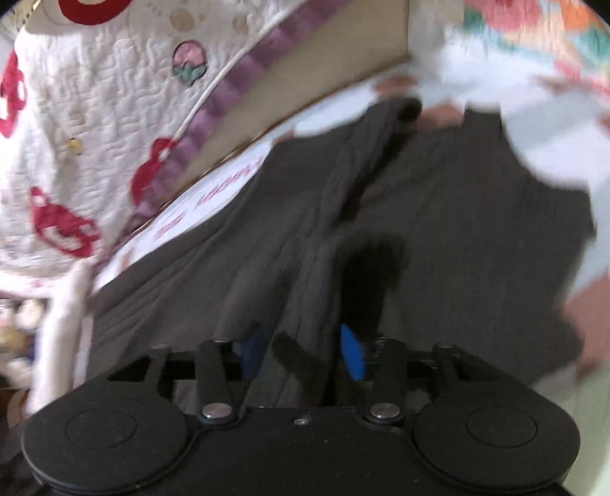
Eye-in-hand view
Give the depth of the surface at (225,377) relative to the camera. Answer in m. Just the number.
0.072
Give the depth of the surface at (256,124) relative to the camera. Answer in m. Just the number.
0.451
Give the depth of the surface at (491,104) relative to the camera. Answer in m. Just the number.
0.218
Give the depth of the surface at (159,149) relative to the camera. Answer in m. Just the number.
0.454
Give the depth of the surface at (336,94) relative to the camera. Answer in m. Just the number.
0.401
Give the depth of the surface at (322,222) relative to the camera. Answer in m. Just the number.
0.228
